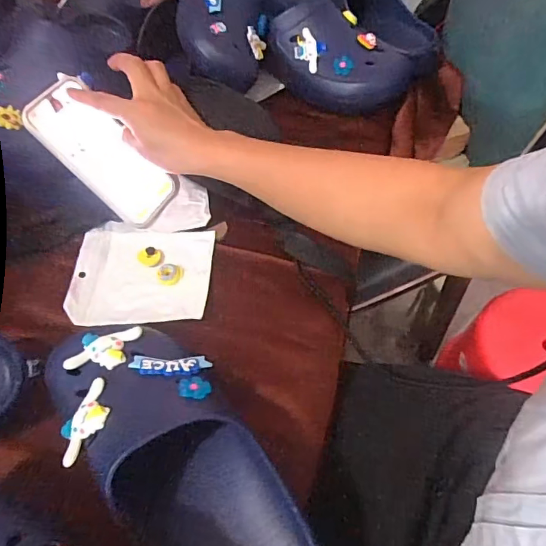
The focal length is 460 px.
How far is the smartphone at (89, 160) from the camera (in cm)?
51.2
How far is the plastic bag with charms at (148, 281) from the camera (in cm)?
48.8
